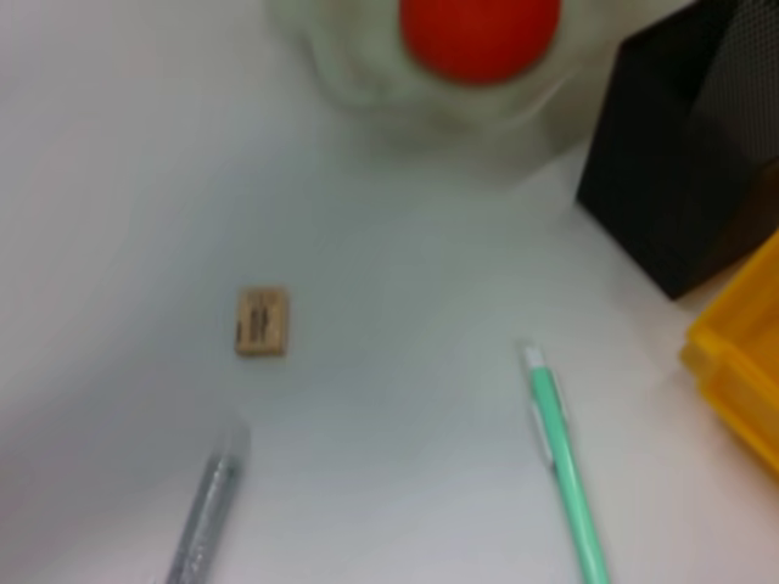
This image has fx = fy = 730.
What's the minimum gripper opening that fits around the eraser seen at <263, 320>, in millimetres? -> To fit around the eraser seen at <263, 320>, the fingers should spread 24 millimetres.
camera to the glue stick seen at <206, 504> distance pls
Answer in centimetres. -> The distance between the lens and the glue stick seen at <206, 504> is 31.4 centimetres.
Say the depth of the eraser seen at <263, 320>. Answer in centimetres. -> The eraser seen at <263, 320> has a depth from the camera of 33.8 centimetres.
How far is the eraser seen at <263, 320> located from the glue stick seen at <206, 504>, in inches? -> The real-world distance between the eraser seen at <263, 320> and the glue stick seen at <206, 504> is approximately 3.3 inches.
